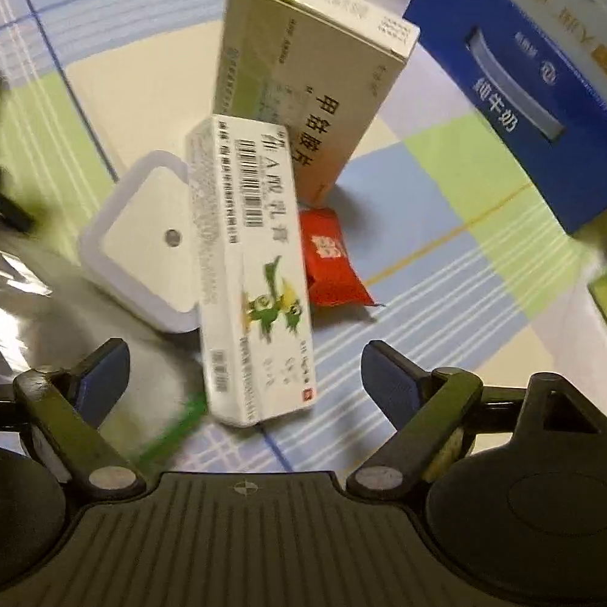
Operator: Quick one: is the white square case under 3 cm wide? True or false?
Robot: false
Operator: Depth of the ointment box from the viewer? No need to be exact.
Robot: about 18 cm
Operator: Give the depth of the white square case relative to the camera. No need to be exact.
Robot: about 18 cm
